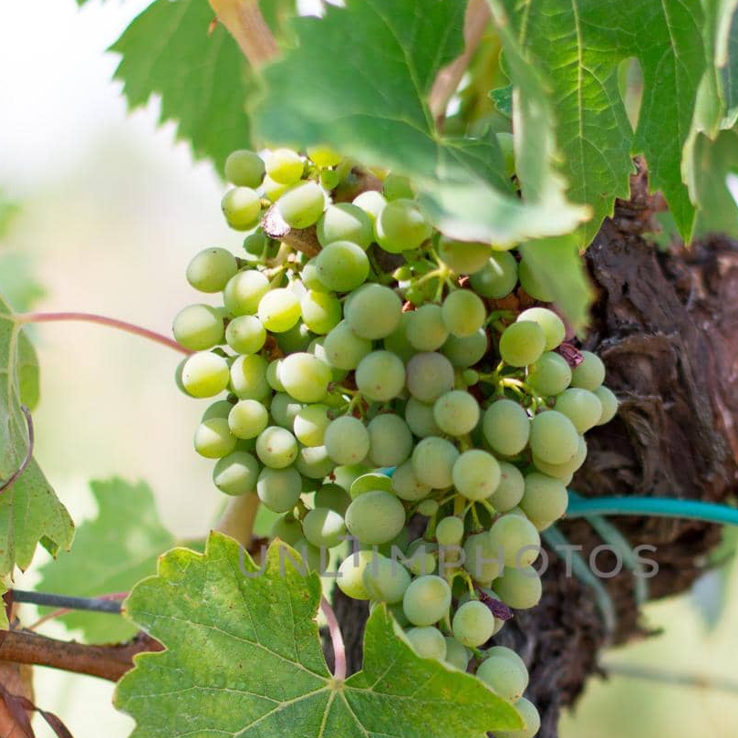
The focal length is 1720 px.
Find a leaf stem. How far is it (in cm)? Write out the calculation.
Location: (106, 325)
Endpoints: (21, 313), (189, 349)
Apparent size = √((189 - 21)² + (349 - 313)²) = 172 px
Actual size ≈ 4.9 cm
Distance from the camera = focal length × actual size / apparent size = 1720 × 4.9 / 172 = 49.0 cm
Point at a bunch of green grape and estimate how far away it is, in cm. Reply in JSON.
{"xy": [390, 429], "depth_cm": 40.9}
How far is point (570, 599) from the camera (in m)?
0.56
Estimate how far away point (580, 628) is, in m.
0.56
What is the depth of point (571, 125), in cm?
42.9
